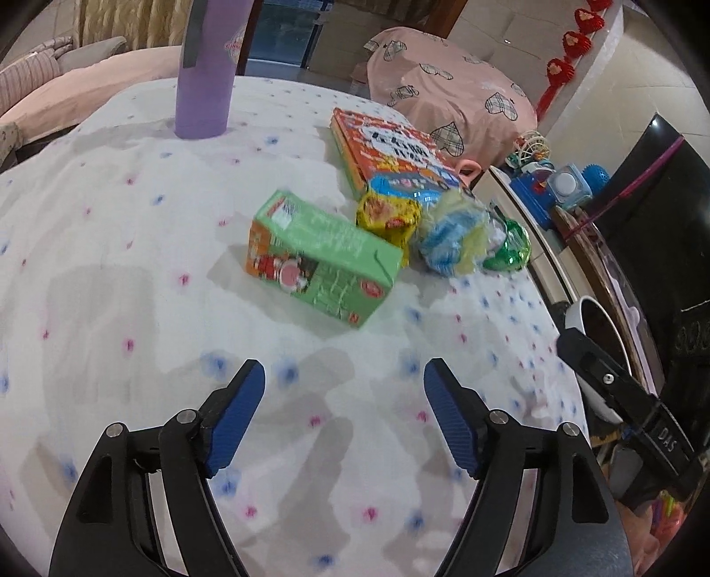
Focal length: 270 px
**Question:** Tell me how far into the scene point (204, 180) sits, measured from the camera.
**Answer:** 20.3 centimetres

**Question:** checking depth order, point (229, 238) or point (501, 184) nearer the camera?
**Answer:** Point (229, 238)

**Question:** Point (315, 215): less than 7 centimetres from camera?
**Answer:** Nope

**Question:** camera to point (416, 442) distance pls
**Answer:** 14.4 centimetres

